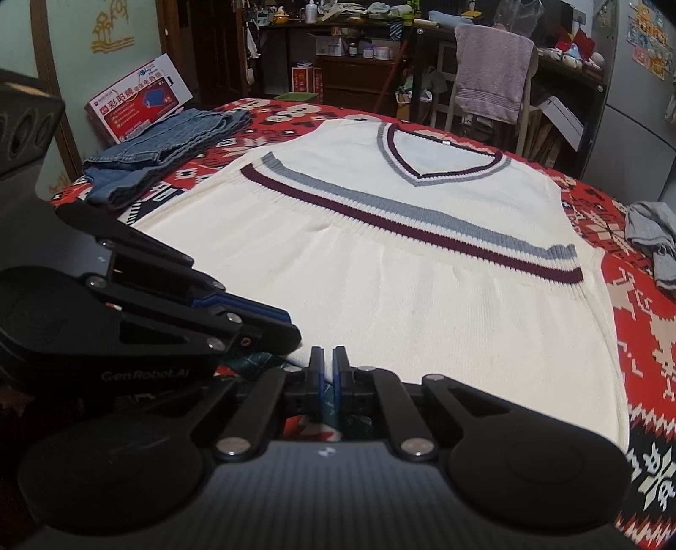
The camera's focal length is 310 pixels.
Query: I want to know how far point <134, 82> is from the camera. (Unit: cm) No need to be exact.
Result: It's roughly 113 centimeters from the lens.
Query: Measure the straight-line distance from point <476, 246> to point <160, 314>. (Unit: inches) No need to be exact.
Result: The distance is about 9 inches.
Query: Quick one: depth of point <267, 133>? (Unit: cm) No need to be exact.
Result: That's 46 centimeters.
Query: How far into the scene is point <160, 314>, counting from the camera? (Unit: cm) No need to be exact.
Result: Roughly 10 centimeters.
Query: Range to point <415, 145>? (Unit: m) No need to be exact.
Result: The camera is 0.41 meters from point <415, 145>.
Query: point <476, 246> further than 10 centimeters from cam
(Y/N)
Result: Y
